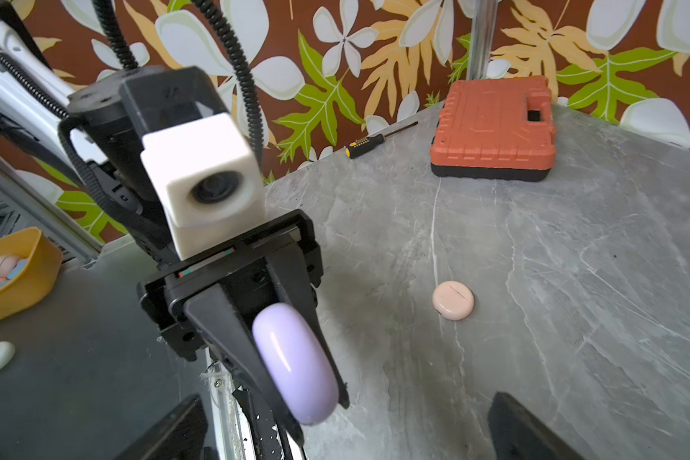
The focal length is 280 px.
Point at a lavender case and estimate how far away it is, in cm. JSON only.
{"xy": [294, 361], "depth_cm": 11.1}
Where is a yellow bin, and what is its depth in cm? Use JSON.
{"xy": [7, 278], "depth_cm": 53.0}
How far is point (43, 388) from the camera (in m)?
0.418
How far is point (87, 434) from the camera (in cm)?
36.1
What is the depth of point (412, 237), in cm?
45.8
